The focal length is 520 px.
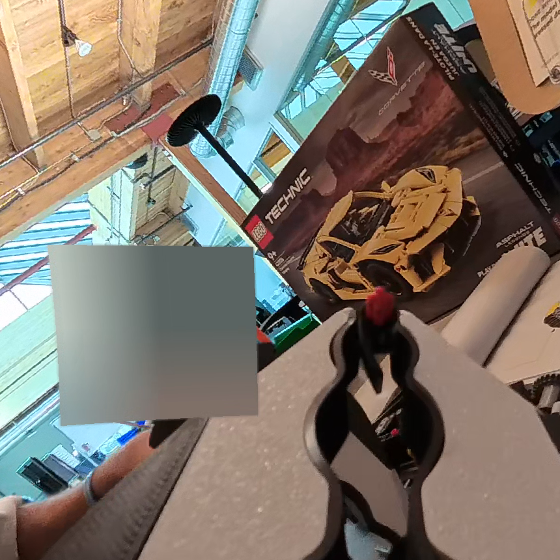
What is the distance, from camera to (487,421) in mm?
85

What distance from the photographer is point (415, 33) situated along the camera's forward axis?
19.67 inches

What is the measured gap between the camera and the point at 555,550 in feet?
0.194

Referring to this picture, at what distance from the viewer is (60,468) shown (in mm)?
4355

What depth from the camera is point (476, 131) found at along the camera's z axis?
49.6 centimetres

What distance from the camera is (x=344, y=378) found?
4.48 inches

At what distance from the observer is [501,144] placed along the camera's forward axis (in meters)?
0.496

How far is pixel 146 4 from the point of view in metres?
4.943

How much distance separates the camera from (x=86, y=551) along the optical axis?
0.238 ft
